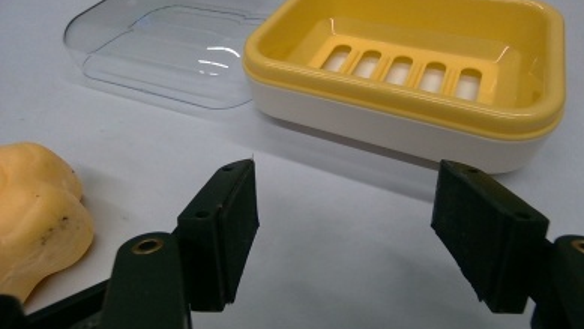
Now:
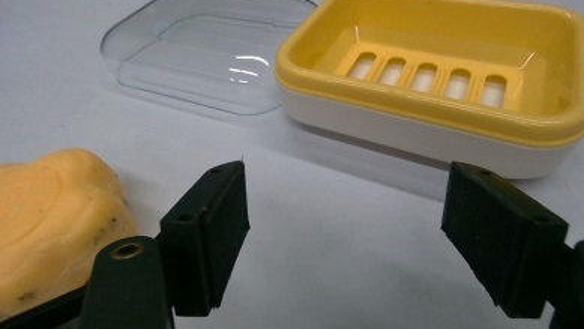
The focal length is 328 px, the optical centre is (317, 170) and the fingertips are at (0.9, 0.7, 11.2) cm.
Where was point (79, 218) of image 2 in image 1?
[23, 217]
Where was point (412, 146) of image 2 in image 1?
[386, 141]
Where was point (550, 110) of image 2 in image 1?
[523, 103]
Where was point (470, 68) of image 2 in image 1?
[446, 61]
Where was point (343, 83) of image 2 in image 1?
[316, 76]
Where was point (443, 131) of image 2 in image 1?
[415, 124]
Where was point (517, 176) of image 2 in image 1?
[492, 170]
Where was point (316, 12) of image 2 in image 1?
[288, 3]
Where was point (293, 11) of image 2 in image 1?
[265, 2]
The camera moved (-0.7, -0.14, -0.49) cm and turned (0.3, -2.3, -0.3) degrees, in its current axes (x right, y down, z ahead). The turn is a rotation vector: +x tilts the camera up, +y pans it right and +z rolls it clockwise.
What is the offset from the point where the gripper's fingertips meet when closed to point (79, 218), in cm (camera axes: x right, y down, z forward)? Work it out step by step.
Match in image 1: (23, 217)
Lens distortion: small
Without the rotation = (23, 217) rotated by (-0.3, 2.3, 0.3) degrees = (45, 216)
Parallax in x = 45 - 79 = -34 px
Pixels from centre = 45 - 317 = -272 px
Depth = (focal length · move right - pixels from centre · move ahead) / parallax = (328 · (-0.7) - (-272) · (-0.49)) / (-34) = (-229.6 - 133.28) / (-34) = -362.88 / (-34) = 10.7 cm
Right of the camera = (x - centre x) · depth / focal length = (79 - 317) · 10.7 / 328 = -7.8 cm
Down from the camera = (y - centre y) · depth / focal length = (218 - 170) · 10.7 / 328 = 1.6 cm
From the fingertips = (right, down, depth) - fingertips = (-7.8, 1.6, 10.7) - (0.9, 0.7, 11.2) = (-8.7, 0.9, -0.5) cm
Between the fingers? no
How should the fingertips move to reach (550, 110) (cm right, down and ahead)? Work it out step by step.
Match in image 1: (523, 103)
Lens distortion: small
Without the rotation = (523, 103) rotated by (-0.3, 2.3, 0.3) degrees = (542, 104)
Parallax in x = 542 - 550 = -8 px, too small to triangulate
Depth ≈ 13.8 cm
Right of the camera = (x - centre x) · depth / focal length = (550 - 317) · 13.8 / 328 = 9.8 cm
Down from the camera = (y - centre y) · depth / focal length = (110 - 170) · 13.8 / 328 = -2.5 cm
From the fingertips = (right, down, depth) - fingertips = (9.8, -2.5, 13.8) - (0.9, 0.7, 11.2) = (8.9, -3.2, 2.6) cm
Between the fingers? no
